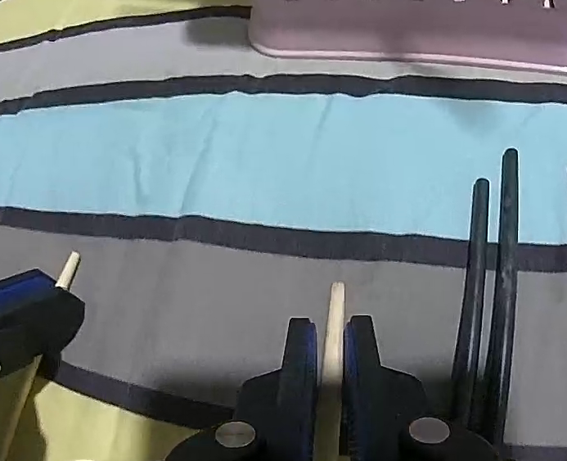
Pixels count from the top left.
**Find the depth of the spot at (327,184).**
~143 mm

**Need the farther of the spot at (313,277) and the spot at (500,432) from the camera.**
the spot at (313,277)

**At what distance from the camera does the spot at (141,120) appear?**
~176 mm

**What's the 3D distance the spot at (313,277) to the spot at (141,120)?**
~90 mm

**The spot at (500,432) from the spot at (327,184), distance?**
~81 mm

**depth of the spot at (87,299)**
~151 mm

